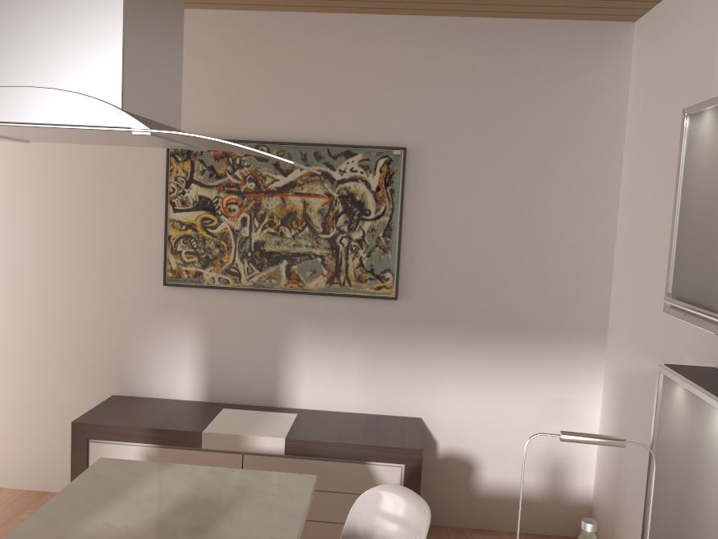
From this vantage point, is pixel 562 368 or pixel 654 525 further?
pixel 562 368

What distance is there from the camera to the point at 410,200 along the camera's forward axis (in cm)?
376

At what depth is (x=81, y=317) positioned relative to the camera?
12.9 ft

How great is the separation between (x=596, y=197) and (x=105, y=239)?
2625 millimetres

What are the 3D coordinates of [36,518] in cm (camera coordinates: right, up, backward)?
(-95, -73, -207)

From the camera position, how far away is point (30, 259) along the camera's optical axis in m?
3.92

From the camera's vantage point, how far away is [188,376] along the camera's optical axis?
154 inches

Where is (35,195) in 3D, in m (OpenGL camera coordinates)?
(-1.78, 0.41, -3.88)

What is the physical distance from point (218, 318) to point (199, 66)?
1.35 meters

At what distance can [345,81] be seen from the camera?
12.2 feet

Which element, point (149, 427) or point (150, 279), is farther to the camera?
point (150, 279)

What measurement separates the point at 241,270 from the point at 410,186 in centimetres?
101

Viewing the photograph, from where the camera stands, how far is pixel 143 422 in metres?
3.48

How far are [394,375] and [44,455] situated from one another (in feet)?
6.71

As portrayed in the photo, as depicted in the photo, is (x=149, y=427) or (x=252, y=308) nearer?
(x=149, y=427)

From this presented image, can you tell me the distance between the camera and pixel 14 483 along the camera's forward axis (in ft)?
13.3

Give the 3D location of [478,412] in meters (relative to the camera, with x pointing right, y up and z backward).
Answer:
(0.64, -0.77, -3.84)

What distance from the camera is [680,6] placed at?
119 inches

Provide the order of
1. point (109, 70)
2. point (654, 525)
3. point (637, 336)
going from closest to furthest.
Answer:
1. point (109, 70)
2. point (654, 525)
3. point (637, 336)

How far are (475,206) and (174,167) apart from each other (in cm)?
161

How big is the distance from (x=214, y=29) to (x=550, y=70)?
1.75 m

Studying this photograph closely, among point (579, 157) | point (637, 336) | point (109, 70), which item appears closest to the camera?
point (109, 70)

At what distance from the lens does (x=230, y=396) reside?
12.9 ft
